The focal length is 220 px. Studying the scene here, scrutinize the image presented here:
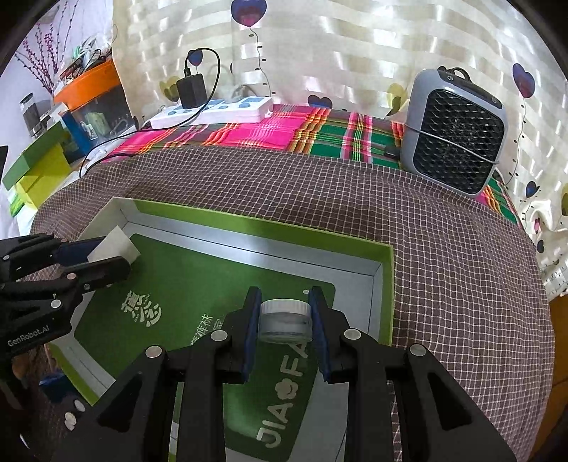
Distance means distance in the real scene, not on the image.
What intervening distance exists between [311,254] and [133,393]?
0.398 feet

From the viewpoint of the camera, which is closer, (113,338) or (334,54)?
(113,338)

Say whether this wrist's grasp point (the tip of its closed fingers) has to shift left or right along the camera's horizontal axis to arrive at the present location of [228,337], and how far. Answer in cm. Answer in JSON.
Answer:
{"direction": "left", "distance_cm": 2.2}

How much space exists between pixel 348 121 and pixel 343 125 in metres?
0.024

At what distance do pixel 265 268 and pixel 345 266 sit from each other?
53mm

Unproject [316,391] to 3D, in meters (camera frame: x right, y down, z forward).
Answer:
(0.018, 0.082, 0.096)

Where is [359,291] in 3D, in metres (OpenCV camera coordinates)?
(0.049, 0.034, 0.131)

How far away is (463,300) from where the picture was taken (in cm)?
12.0

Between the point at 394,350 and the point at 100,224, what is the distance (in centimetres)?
23.9

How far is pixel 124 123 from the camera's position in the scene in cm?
40.8

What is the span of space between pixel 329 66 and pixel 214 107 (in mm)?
214

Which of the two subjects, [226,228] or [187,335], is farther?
[226,228]

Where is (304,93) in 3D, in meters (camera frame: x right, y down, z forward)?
(0.041, -0.268, 0.339)

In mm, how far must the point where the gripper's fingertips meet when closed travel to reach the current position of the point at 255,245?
42

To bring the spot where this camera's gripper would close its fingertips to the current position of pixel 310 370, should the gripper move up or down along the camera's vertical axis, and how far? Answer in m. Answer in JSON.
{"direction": "down", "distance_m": 0.036}

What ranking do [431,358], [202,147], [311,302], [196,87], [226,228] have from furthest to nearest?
[196,87] > [202,147] > [226,228] > [311,302] > [431,358]

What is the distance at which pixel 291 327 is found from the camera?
0.100 m

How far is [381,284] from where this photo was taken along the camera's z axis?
0.366 feet

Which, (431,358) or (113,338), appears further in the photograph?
(113,338)

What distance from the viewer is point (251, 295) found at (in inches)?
4.24

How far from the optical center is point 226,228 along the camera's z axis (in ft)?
0.472

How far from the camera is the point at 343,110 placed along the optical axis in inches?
13.47

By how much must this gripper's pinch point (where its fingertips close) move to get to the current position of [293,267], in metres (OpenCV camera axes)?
(0.006, -0.017, 0.015)

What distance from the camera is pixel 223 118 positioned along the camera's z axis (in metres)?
0.317

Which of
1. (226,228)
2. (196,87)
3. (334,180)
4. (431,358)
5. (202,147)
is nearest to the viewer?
(431,358)

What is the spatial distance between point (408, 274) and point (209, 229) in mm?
149

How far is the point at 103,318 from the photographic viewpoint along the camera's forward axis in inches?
4.72
